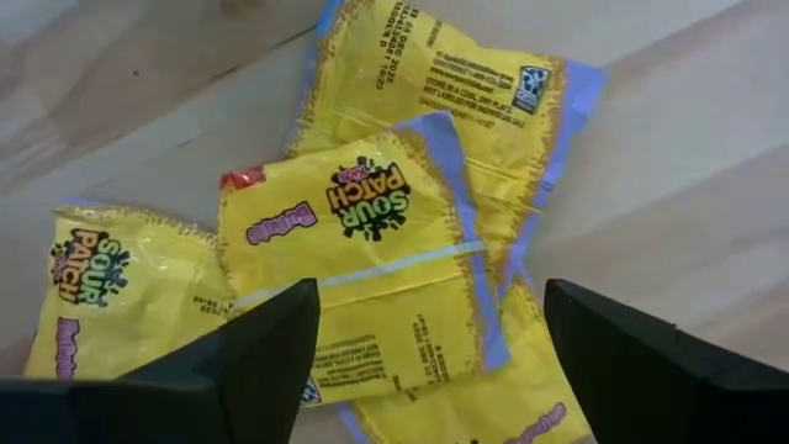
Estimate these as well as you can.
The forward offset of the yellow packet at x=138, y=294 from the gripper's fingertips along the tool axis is 1.6 cm.
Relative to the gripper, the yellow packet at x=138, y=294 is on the left.
